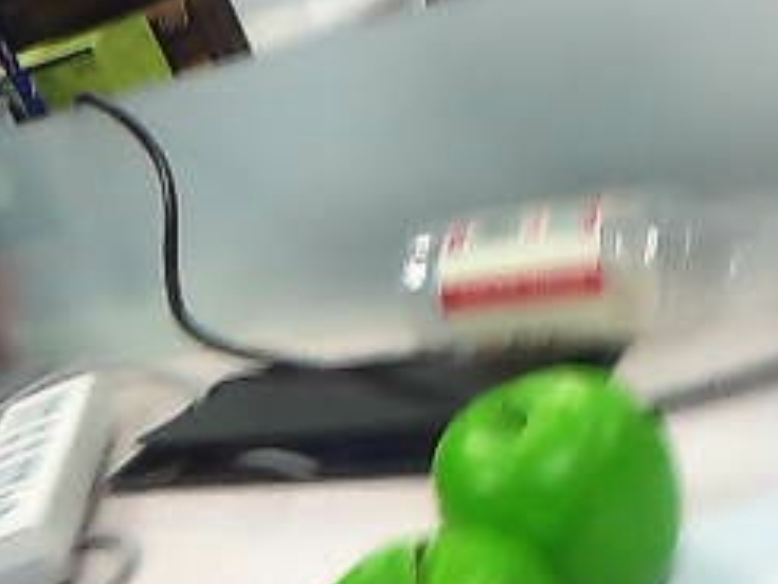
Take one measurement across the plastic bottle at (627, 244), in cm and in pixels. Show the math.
Physical span ≈ 6.5 cm
Opposite edges: (626, 191), (631, 337)
Span in pixels = sqrt((631 - 626)^2 + (337 - 191)^2) = 146 px
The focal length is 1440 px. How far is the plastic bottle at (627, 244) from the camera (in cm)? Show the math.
Depth = focal length * physical span / span in pixels = 1440 * 6.5 / 146 = 64.1 cm
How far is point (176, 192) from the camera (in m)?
0.749
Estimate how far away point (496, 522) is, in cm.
45.4
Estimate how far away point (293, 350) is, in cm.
83.1
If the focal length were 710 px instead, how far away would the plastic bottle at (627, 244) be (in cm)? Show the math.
Depth = focal length * physical span / span in pixels = 710 * 6.5 / 146 = 31.6 cm
